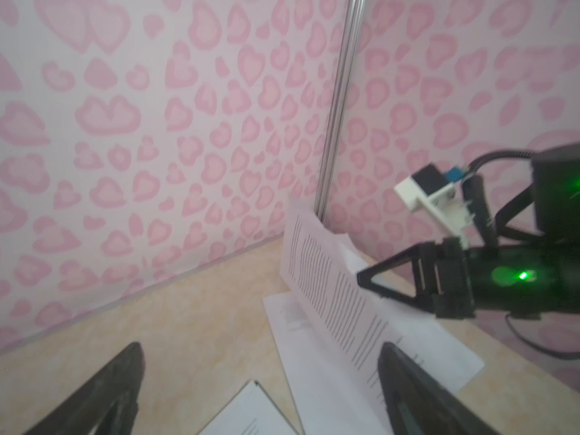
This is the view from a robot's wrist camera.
| the paper at x=249, y=415 alignment move from the tool axis | left by 1.4 centimetres, down by 34.7 centimetres |
| forward gap from the fingertips along the gripper's axis to the paper at x=249, y=415 | 15.2 centimetres |
